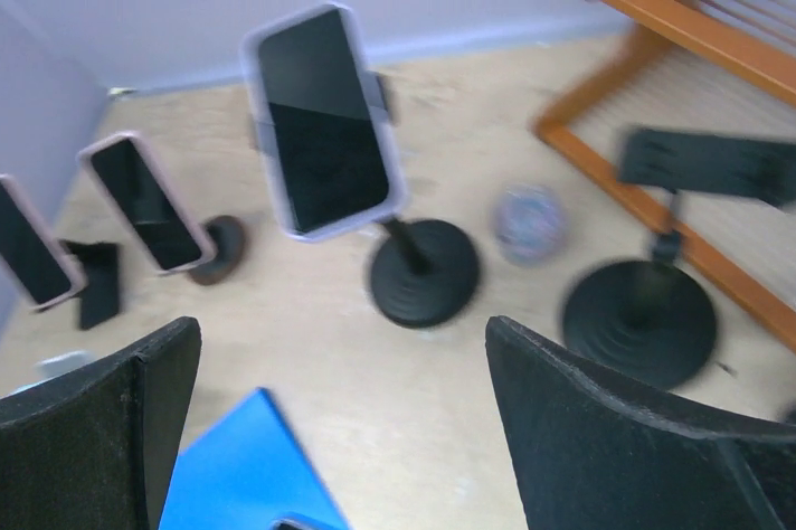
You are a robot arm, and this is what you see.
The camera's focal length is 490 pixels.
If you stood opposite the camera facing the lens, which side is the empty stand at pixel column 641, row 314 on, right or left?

left

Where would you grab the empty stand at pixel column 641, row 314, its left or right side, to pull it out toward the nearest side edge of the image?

right

